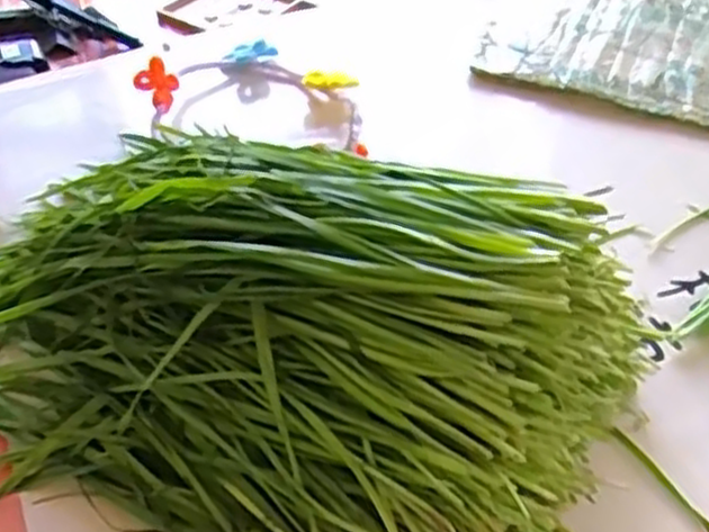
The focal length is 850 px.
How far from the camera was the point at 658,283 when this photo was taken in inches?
20.68

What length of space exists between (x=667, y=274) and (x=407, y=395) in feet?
0.830

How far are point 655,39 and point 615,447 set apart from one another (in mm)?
429

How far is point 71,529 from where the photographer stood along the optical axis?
0.390 meters

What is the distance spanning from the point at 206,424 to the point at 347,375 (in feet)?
0.236

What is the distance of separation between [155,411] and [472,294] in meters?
0.169

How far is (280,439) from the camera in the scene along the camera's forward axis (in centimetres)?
36.2

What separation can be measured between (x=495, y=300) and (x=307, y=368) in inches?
3.78

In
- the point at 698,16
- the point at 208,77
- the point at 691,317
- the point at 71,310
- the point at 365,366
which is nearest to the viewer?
the point at 365,366

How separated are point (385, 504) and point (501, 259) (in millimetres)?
108

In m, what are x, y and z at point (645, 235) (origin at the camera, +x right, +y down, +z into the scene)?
(0.187, -0.020, 0.557)

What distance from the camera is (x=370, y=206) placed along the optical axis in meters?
0.368

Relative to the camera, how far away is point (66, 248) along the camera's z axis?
443 mm

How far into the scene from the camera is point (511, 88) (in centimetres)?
68.1

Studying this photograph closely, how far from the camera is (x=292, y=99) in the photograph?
26.57 inches

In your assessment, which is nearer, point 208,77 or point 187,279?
point 187,279

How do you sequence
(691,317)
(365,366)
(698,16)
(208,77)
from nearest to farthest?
(365,366) < (691,317) < (208,77) < (698,16)

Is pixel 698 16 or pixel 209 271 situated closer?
pixel 209 271

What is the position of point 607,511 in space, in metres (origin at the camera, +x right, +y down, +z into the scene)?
(0.120, 0.117, 0.411)

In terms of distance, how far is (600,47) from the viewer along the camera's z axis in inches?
27.85

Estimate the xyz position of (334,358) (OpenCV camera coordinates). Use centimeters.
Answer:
(-0.9, 4.0, 36.5)

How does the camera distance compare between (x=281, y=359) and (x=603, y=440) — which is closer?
(x=281, y=359)

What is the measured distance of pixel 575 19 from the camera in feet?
2.417
